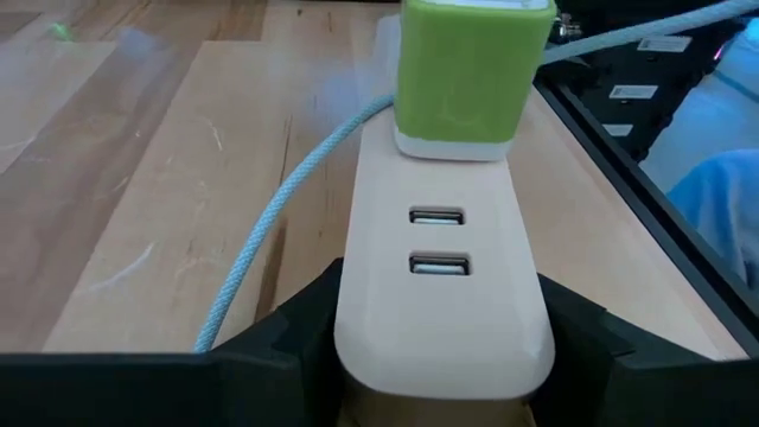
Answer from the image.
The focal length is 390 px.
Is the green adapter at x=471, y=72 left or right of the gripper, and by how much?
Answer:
Probably 1.1 centimetres to the right.
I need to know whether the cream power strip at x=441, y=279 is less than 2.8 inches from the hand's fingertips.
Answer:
yes
